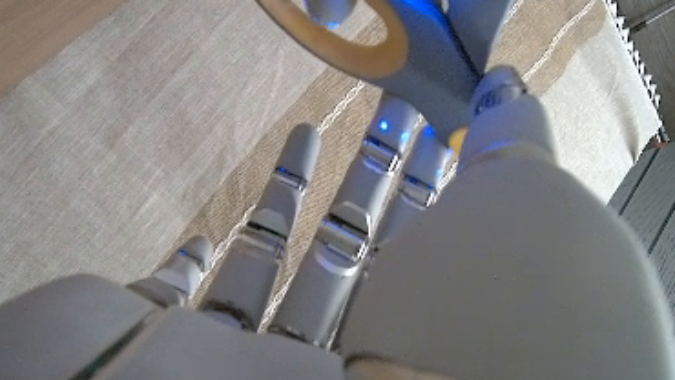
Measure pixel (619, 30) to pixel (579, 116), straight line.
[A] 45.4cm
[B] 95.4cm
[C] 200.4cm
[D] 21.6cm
[D]
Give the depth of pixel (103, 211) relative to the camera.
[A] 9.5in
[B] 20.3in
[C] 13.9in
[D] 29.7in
[B]
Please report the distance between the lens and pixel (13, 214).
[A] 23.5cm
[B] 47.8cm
[B]
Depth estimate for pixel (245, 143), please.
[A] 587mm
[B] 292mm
[A]
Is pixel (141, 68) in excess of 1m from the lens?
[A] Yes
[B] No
[B]
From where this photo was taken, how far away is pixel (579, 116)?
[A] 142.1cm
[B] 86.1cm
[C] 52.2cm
[B]
